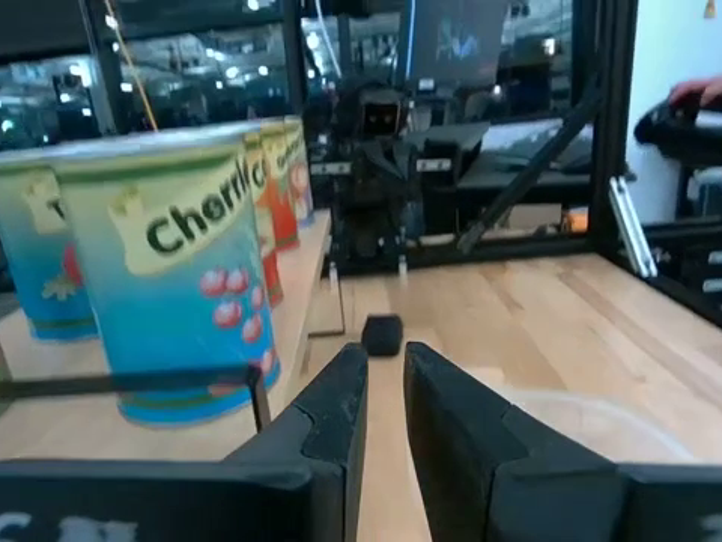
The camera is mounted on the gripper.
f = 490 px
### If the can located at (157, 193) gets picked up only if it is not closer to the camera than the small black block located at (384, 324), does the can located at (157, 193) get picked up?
no

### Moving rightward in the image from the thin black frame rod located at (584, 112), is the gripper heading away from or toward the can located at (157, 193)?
away from

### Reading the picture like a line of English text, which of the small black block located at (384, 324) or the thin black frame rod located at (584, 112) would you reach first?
the small black block

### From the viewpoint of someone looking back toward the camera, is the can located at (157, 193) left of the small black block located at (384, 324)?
no

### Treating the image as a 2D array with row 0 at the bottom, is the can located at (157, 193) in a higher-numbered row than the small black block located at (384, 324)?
yes

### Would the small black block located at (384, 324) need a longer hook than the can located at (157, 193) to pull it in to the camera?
yes

